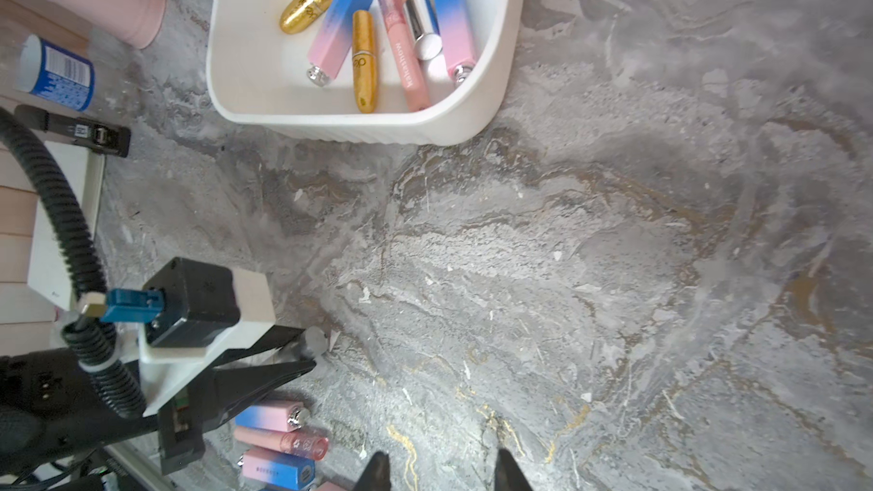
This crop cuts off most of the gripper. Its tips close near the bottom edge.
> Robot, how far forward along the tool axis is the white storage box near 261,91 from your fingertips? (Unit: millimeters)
~263mm
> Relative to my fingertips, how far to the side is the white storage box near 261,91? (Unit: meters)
0.164m left
